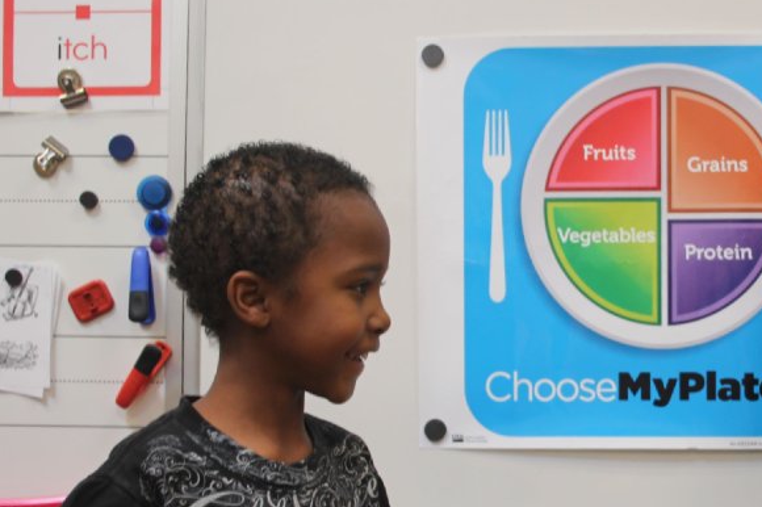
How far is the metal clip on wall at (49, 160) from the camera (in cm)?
149.3
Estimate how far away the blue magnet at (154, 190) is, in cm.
148.0
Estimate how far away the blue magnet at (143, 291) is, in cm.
147.0
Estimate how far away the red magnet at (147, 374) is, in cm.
147.4
